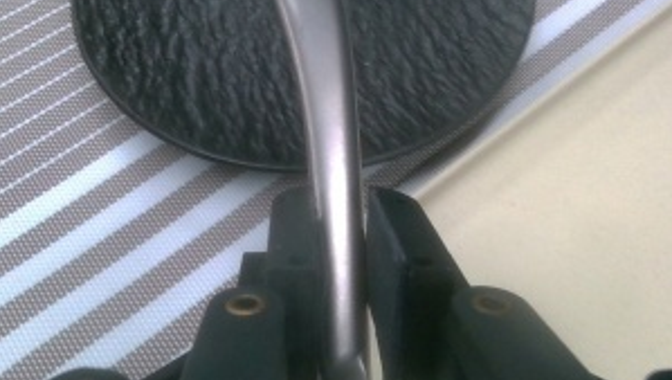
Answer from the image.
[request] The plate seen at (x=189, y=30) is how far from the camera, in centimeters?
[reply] It's roughly 22.1 centimeters from the lens.
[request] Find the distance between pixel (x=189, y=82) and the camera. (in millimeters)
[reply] It's 206 millimeters away.
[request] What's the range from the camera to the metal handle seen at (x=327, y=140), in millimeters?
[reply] The metal handle seen at (x=327, y=140) sits about 95 millimeters away.
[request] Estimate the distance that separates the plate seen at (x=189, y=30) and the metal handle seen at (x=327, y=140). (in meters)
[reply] I'd say 0.155 meters.
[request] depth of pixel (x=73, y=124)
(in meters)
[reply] Approximately 0.210 meters.
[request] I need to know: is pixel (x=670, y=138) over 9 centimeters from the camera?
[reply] Yes.
